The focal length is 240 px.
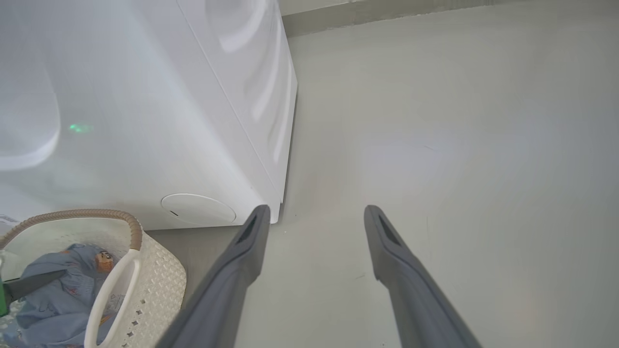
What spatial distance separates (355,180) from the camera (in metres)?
0.434

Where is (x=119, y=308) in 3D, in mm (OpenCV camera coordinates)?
(-208, 150, 252)

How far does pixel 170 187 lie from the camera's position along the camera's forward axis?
0.305 m

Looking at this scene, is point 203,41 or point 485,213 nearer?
point 203,41

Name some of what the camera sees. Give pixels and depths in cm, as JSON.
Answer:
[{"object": "washing machine", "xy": [145, 121], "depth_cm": 21.5}]

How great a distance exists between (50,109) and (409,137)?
508 millimetres

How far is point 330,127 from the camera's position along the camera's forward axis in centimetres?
52.4

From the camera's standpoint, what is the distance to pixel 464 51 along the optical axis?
1.929ft

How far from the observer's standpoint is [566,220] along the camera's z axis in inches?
12.76

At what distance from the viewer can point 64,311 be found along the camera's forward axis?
31.2 cm

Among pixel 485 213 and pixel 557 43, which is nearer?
pixel 485 213

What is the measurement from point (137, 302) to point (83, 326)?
0.159 m

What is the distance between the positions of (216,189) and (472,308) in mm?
354

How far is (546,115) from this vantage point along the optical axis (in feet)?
1.416

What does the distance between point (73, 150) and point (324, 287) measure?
34.8 cm

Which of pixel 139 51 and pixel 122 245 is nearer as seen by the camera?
pixel 139 51

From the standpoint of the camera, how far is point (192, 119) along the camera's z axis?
211mm

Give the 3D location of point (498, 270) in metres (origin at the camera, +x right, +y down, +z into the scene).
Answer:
(0.249, 0.130, 0.308)
